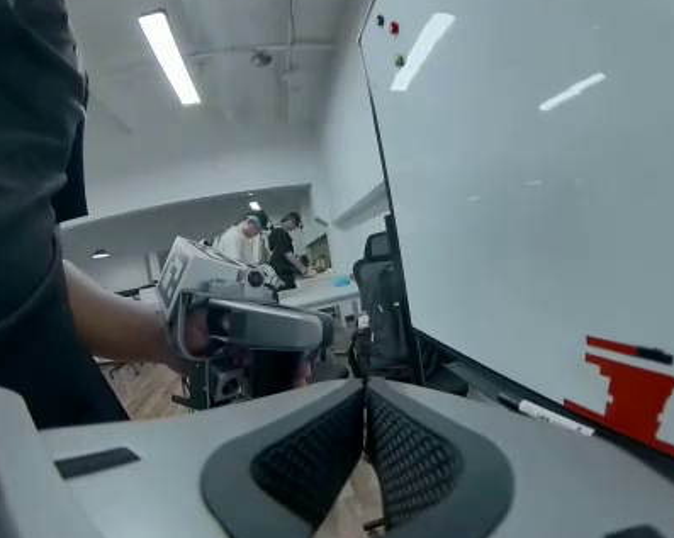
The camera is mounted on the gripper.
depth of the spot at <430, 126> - 415mm
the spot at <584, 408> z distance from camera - 195mm
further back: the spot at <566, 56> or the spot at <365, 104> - The spot at <365, 104>
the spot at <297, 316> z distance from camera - 179mm
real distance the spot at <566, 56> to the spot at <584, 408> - 387mm
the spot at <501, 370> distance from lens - 343mm
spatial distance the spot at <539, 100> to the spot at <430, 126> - 238mm
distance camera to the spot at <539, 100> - 196mm
